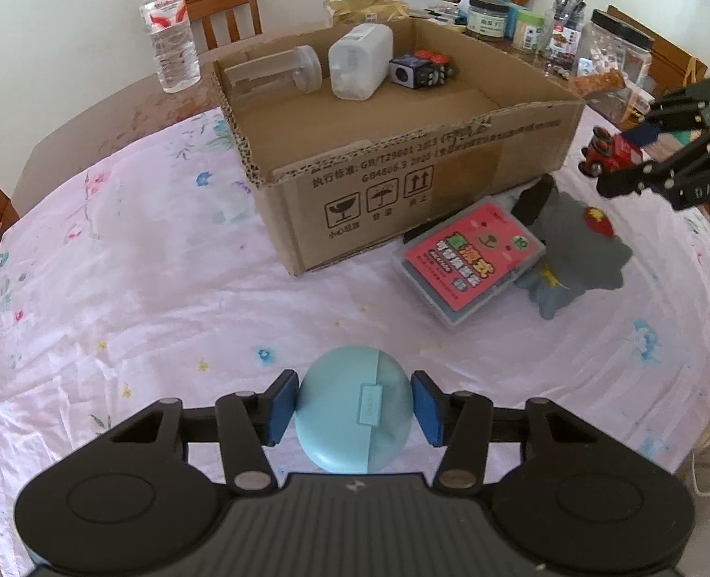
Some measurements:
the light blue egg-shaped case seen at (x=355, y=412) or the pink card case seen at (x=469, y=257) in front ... the light blue egg-shaped case
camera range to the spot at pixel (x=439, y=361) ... 180 mm
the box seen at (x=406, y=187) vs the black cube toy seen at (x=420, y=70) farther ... the black cube toy
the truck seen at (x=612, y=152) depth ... 186 mm
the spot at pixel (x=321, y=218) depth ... 178 mm
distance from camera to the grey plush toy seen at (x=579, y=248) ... 148 mm
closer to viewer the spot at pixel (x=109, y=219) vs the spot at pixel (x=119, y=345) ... the spot at pixel (x=119, y=345)
